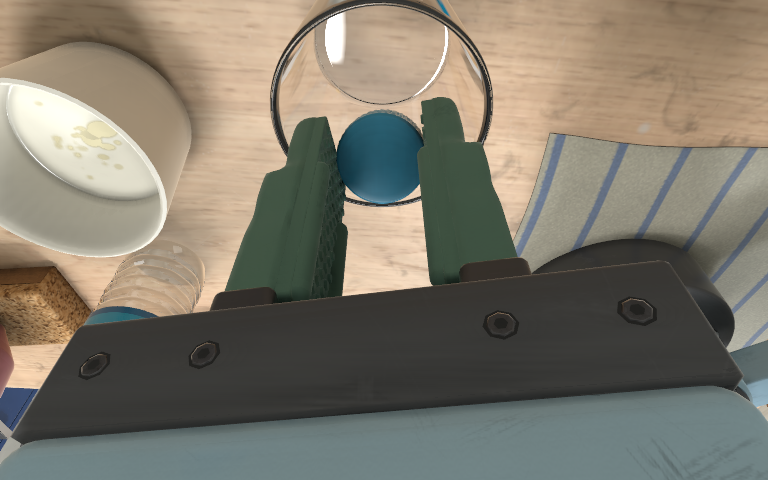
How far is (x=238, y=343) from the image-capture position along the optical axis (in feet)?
0.220

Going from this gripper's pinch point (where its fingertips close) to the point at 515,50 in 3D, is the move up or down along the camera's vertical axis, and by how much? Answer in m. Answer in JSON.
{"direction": "up", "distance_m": 0.068}

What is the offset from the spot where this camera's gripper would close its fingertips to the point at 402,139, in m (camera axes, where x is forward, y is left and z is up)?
(-0.007, -0.007, 0.001)

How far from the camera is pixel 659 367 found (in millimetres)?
54

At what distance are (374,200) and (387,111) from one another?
29 millimetres

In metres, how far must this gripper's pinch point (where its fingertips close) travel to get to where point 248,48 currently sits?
0.129

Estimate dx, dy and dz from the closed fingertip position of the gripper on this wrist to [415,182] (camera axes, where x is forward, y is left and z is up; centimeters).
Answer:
(-0.2, -1.1, -1.2)

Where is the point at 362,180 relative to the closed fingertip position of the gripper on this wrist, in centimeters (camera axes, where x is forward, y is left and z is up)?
(-0.1, 0.6, -1.2)

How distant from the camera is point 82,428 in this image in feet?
0.200

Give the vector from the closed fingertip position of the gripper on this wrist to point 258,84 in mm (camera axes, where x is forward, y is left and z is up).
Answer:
(98, 68, 54)

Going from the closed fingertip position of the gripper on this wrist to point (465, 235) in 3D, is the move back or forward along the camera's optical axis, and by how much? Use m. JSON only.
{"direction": "back", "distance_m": 0.061}

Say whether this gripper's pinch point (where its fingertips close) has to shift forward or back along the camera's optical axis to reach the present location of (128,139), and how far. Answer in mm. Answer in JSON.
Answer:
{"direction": "forward", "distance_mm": 46}

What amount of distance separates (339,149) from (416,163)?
0.025 m

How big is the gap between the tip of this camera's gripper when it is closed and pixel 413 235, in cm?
17.6

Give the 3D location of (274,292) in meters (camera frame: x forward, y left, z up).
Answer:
(0.087, 0.021, -0.010)

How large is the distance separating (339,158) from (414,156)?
2.4 cm

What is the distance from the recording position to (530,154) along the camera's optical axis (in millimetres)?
278

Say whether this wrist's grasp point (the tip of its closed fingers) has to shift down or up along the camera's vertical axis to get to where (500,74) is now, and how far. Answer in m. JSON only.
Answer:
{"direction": "up", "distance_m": 0.058}

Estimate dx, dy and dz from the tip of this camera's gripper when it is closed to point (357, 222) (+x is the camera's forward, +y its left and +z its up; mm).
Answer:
(164, 17, -19)

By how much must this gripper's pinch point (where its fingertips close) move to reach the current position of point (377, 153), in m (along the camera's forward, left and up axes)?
(-0.005, 0.001, -0.003)
